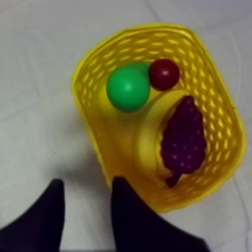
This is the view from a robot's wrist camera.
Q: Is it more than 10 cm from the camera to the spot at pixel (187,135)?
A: Yes.
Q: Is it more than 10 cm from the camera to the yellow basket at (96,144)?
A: Yes.
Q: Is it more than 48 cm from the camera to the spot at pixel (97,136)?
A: No.
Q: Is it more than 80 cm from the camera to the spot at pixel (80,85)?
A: No.
